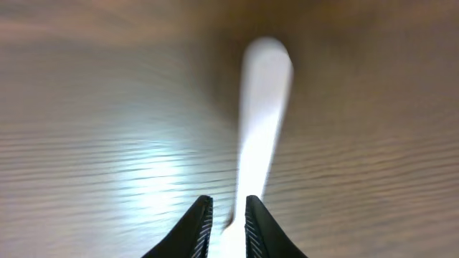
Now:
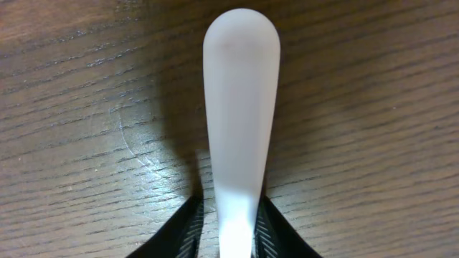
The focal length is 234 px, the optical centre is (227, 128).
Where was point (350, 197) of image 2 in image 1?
[319, 169]
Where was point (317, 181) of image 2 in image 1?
[299, 155]
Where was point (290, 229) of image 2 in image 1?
on the gripper
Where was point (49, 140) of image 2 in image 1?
[136, 103]
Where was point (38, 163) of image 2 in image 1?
[122, 118]
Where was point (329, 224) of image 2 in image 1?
[304, 188]
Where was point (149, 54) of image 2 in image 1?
[214, 61]
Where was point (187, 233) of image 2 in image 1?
on the gripper
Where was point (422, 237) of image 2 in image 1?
[363, 205]
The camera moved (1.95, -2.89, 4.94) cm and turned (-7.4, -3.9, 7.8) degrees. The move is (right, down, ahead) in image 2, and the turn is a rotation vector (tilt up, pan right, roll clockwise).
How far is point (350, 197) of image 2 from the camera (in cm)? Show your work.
Match in image 1: (319, 169)
Lens distortion: small
Without the rotation = (319, 169) rotated by (7.4, 3.9, -7.8) degrees = (340, 125)
Disparity in y = 125 − 197 = -72 px
Pixels from centre = 125 − 128 = -3 px
Depth = (focal length × move down − pixels from centre × move ahead) / disparity = (234 × (-2.89) − (-3) × 4.94) / (-72) = (-676.26 − (-14.82)) / (-72) = -661.44 / (-72) = 9.2 cm
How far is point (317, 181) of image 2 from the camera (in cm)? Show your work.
Match in image 1: (299, 155)
Lens distortion: small
Without the rotation = (299, 155) rotated by (7.4, 3.9, -7.8) degrees = (318, 114)
Disparity in y = 114 − 181 = -67 px
Pixels from centre = 114 − 128 = -14 px
Depth = (focal length × move down − pixels from centre × move ahead) / disparity = (234 × (-2.89) − (-14) × 4.94) / (-67) = (-676.26 − (-69.16)) / (-67) = -607.1 / (-67) = 9.1 cm
